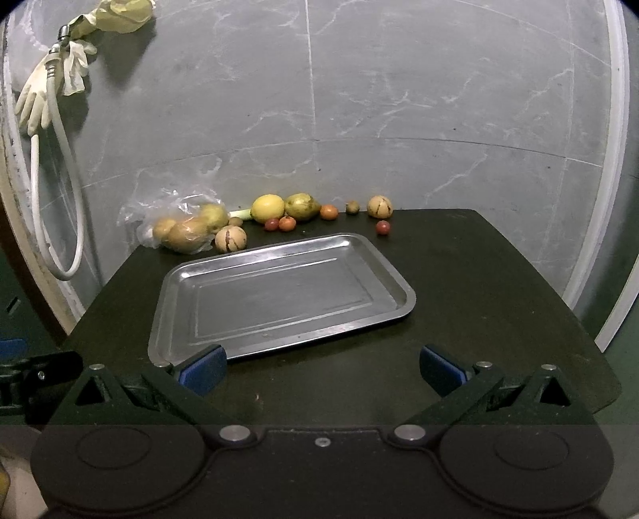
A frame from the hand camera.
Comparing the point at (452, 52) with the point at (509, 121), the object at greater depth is the point at (509, 121).
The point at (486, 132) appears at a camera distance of 468 mm.
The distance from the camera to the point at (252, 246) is 481 mm.
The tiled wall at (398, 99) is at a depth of 451 mm.
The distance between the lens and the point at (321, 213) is 533 mm.
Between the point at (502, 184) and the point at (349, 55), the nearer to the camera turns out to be the point at (349, 55).
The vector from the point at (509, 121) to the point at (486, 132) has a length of 65 mm.
